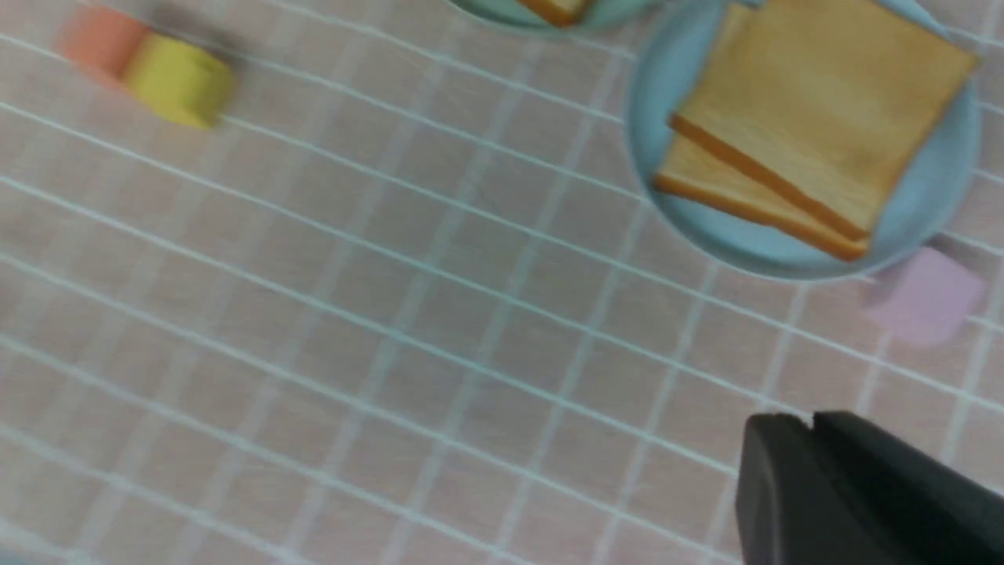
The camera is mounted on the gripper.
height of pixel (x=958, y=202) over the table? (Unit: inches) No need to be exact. 0 in
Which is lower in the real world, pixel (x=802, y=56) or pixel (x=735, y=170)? pixel (x=735, y=170)
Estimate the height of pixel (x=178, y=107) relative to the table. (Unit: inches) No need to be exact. 1 in
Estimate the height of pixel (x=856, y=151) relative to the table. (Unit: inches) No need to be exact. 2 in
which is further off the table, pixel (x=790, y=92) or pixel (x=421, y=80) pixel (x=790, y=92)
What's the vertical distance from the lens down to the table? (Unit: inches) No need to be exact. 15 in
